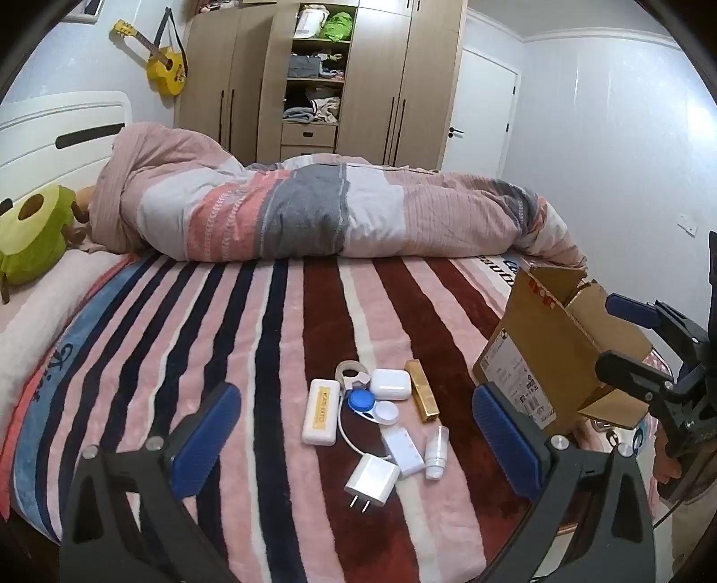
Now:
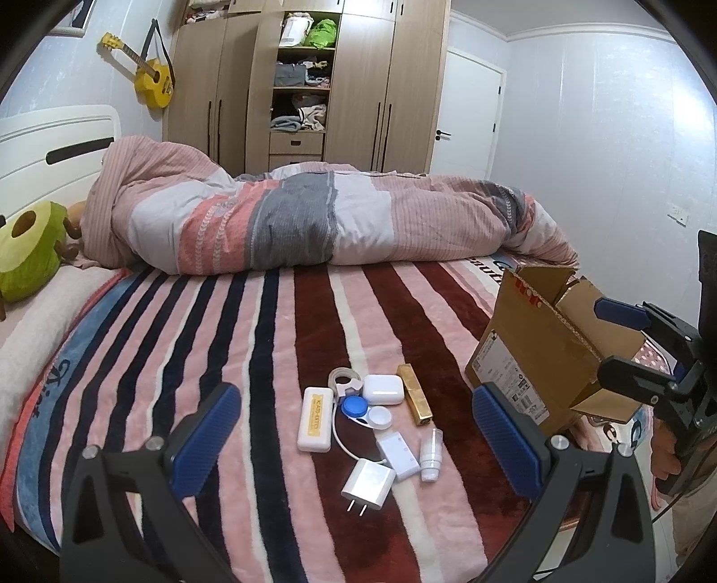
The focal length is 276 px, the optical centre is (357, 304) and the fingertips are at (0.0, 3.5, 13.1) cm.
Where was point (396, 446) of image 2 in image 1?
[402, 442]
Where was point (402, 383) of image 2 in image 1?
[410, 378]
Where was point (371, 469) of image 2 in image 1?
[376, 465]
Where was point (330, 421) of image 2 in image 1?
[336, 414]
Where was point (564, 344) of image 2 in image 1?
[574, 347]
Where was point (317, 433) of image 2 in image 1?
[322, 426]
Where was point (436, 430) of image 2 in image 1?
[442, 428]
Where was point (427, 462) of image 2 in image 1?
[432, 459]
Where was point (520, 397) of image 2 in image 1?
[527, 397]
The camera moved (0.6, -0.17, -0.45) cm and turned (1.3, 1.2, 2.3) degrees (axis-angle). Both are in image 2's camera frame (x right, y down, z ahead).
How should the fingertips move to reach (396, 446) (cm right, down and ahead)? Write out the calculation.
Match in image 1: (402, 442)
Lens distortion: too large to triangulate
Depth ≈ 26.6 cm
Right of the camera ≈ 4.2 cm
Down from the camera ≈ 15.3 cm
Offset = (right, down, depth) − fingertips = (4.2, 15.3, 26.6) − (0.0, 3.5, 13.1) = (4.2, 11.8, 13.5) cm
Between the fingers? no
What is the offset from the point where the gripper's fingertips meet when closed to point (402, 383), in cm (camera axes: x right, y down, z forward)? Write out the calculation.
Match in image 1: (410, 378)
Lens distortion: small
With the camera's turn undone = (410, 378) rotated by (-1.3, -1.2, -2.3) degrees = (407, 382)
Disparity in x = 407 − 402 = 5 px, too small to triangulate
Depth ≈ 34.2 cm
Right of the camera ≈ 5.8 cm
Down from the camera ≈ 10.2 cm
Offset = (right, down, depth) − fingertips = (5.8, 10.2, 34.2) − (0.0, 3.5, 13.1) = (5.8, 6.7, 21.1) cm
Between the fingers? no
